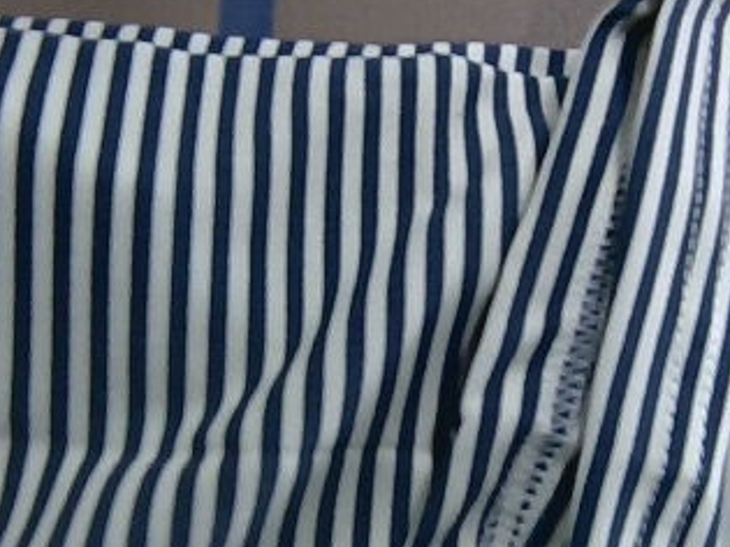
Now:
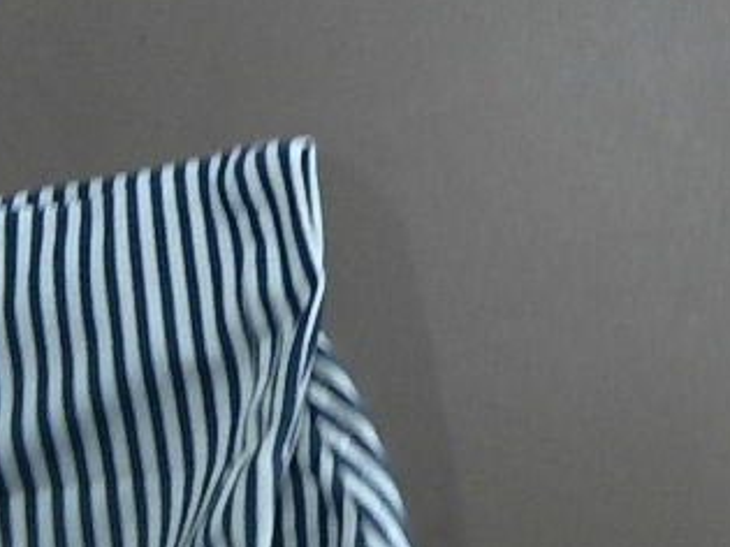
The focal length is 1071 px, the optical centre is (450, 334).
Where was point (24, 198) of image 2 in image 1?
[480, 55]
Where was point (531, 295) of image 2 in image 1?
out of view
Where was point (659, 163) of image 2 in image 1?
out of view
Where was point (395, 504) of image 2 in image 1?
out of view
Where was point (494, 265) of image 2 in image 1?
out of view
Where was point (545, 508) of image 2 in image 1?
out of view
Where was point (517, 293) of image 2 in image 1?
out of view
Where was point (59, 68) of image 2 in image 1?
out of view
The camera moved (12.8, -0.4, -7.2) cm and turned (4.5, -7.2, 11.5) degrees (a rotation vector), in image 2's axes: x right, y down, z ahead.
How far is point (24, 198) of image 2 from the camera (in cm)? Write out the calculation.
Same point in image 1: (480, 55)
Lens distortion: small
Without the rotation = (480, 55) rotated by (-4.5, 7.2, -11.5) degrees = (566, 127)
Parallax in x = 566 - 24 = 542 px
Pixels from centre = 566 - 450 = 116 px
Depth = (focal length * move right - pixels from centre * move ahead) / parallax = (1071 * 12.8 - 116 * (-7.2)) / 542 = (13708.8 - (-835.2)) / 542 = 14544 / 542 = 26.8 cm
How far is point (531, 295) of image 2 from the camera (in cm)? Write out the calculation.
Same point in image 1: out of view, so can't triangulate
Estimated depth: about 26.3 cm
